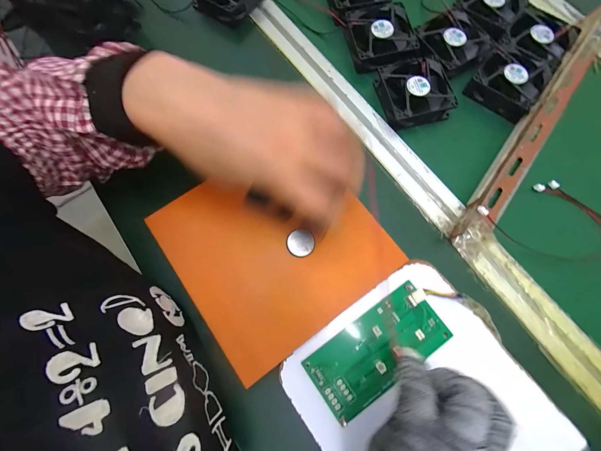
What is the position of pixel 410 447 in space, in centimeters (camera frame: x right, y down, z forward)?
(6.6, 13.3, 16.1)

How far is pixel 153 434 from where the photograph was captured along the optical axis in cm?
17.8

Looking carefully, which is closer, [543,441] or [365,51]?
[543,441]

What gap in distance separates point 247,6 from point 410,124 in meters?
0.294

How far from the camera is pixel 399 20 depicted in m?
0.357

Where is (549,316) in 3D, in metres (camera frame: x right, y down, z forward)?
(0.261, 0.096, 0.282)

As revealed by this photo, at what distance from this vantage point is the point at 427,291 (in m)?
0.268

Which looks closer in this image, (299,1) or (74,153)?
(74,153)

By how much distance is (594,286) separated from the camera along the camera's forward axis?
0.390 metres

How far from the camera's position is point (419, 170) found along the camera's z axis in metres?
0.327

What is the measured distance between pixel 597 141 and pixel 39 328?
0.679 m

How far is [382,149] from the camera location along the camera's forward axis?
1.092 feet

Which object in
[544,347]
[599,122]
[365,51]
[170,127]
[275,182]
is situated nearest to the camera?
[170,127]

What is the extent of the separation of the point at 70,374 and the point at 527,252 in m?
0.583

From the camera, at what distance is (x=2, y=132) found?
0.204 meters

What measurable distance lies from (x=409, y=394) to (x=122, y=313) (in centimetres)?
21.5

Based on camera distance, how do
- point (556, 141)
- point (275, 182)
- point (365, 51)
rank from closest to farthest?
1. point (275, 182)
2. point (365, 51)
3. point (556, 141)

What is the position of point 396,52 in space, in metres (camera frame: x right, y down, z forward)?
(0.123, -0.223, 0.347)

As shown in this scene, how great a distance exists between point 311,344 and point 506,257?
23.5 centimetres

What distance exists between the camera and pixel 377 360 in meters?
0.254

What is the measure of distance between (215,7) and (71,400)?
466mm

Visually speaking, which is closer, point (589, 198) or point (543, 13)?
point (543, 13)

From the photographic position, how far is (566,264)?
16.05 inches
